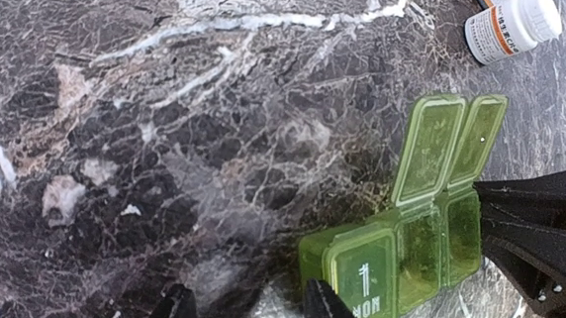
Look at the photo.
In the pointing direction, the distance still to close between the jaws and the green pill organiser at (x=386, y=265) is 0.007 m.
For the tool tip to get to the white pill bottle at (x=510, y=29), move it 0.146 m right, 0.073 m up and 0.091 m forward.
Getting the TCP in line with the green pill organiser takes 0.044 m right and 0.003 m up.
